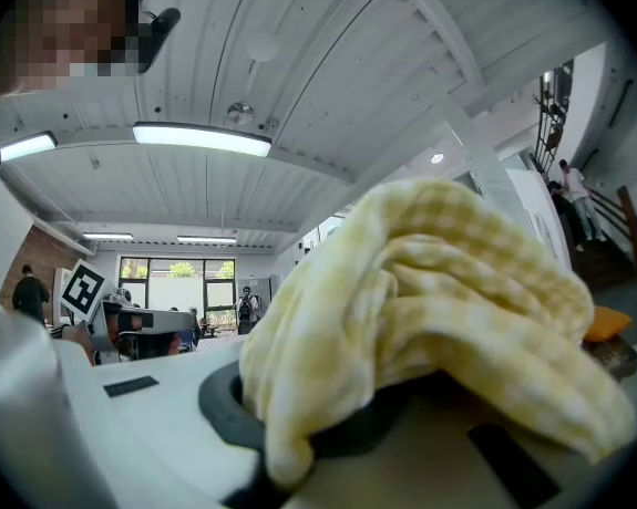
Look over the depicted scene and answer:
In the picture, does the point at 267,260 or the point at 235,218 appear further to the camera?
the point at 267,260

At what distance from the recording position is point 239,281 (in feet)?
13.699

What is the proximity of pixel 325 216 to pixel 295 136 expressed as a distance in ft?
5.251

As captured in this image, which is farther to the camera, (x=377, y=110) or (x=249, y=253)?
(x=249, y=253)

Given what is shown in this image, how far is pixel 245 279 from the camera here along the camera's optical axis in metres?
4.319

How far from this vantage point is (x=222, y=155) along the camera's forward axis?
5.228 ft

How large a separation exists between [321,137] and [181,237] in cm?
302.6

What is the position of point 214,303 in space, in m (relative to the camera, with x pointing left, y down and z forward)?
(2.964, 1.430, 4.205)

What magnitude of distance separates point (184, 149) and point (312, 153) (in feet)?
4.934

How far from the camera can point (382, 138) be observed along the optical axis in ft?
5.554

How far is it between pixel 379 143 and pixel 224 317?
5.259 meters

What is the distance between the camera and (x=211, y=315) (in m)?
4.029

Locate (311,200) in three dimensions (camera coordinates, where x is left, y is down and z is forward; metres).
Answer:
(0.116, -0.968, 2.917)

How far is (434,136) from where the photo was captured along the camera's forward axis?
53.18 inches

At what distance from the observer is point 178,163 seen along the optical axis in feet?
4.899

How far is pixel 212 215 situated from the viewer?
109.32 inches

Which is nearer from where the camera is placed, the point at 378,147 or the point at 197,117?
the point at 197,117
